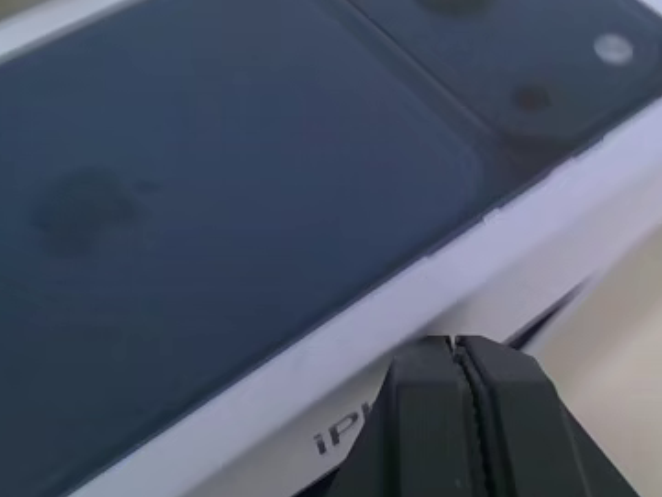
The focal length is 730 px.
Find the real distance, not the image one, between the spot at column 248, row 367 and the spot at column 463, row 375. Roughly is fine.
~3 centimetres
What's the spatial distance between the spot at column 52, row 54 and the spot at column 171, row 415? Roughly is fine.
~7 centimetres
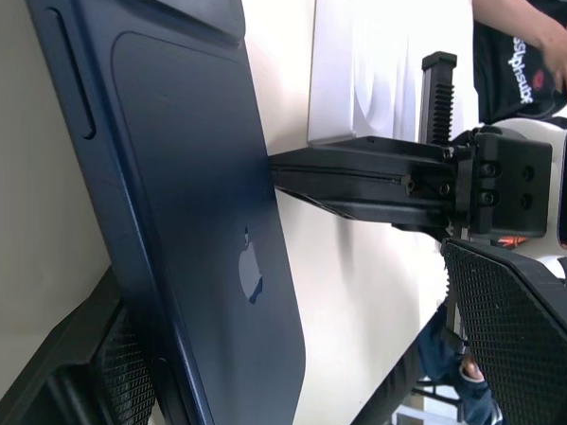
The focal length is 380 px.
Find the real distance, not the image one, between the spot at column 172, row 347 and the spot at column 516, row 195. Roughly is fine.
~13 centimetres
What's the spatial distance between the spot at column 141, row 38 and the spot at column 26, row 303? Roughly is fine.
~6 centimetres
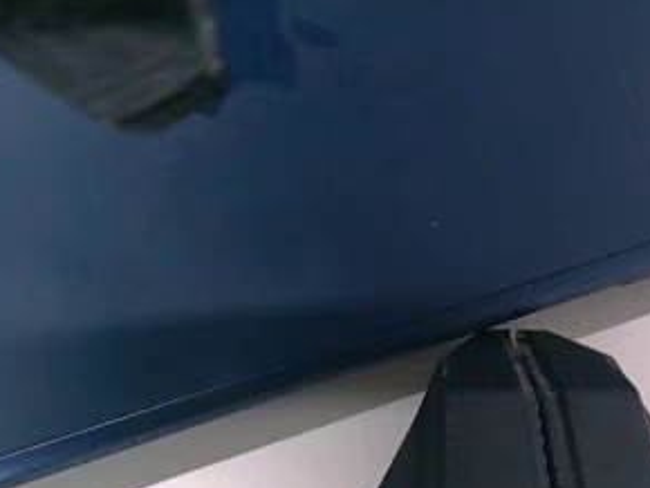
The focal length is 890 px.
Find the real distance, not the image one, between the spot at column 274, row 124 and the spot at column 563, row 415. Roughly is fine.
~4 centimetres
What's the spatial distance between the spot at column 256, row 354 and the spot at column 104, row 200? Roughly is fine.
~2 centimetres
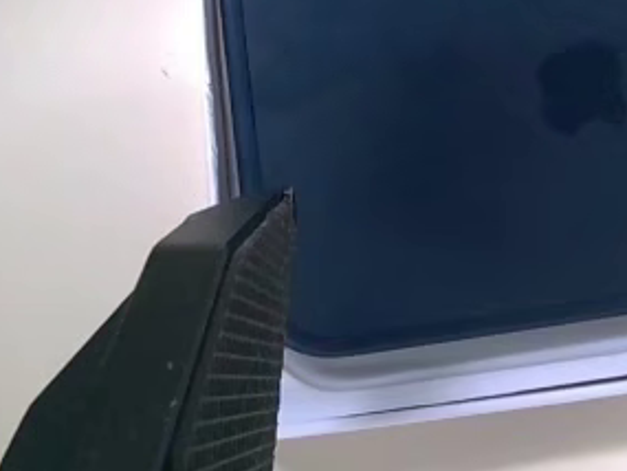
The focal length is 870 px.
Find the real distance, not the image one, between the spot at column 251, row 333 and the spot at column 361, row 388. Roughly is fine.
~7 centimetres
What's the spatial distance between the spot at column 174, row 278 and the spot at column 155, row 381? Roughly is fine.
~1 centimetre
